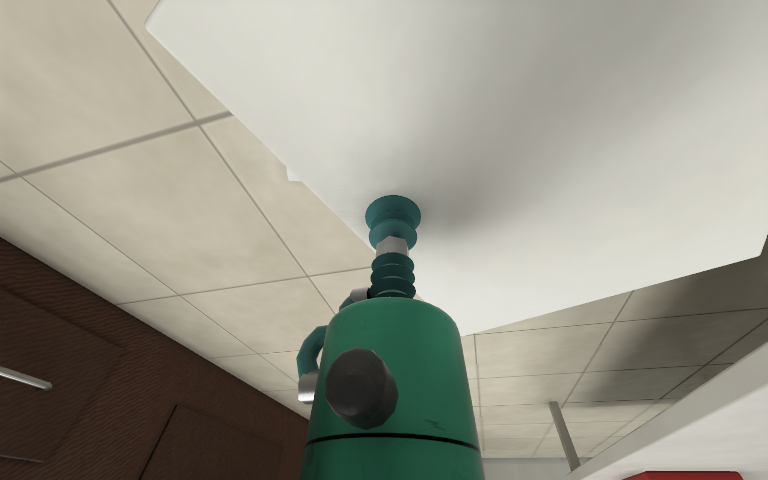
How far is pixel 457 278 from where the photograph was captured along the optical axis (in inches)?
6.07

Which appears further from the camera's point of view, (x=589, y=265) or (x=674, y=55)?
(x=589, y=265)

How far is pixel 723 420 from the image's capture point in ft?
1.535

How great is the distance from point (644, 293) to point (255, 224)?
1019mm

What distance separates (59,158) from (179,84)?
319 mm

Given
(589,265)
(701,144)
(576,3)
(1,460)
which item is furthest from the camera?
(1,460)

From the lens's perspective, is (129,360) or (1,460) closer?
(1,460)

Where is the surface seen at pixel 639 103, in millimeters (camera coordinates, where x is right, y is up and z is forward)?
(82, 44, 90)

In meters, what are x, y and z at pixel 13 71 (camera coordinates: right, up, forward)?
(-0.554, 0.252, 0.416)

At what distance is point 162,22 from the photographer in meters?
0.077

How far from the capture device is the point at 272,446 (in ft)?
4.704

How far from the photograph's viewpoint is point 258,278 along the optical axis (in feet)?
2.492

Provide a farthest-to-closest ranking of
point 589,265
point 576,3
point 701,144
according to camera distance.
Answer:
point 589,265, point 701,144, point 576,3

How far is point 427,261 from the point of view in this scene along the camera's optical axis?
0.145 m

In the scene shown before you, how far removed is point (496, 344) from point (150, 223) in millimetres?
1078

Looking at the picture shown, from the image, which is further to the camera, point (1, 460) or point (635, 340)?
point (635, 340)

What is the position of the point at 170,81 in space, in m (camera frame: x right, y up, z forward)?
(-0.322, 0.239, 0.419)

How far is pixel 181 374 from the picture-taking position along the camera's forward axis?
1042 mm

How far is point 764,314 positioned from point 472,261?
49.99 inches

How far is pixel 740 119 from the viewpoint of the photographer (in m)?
0.092

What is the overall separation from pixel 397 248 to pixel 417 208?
0.083ft

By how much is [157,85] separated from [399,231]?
52.5cm

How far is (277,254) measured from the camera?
0.688 meters
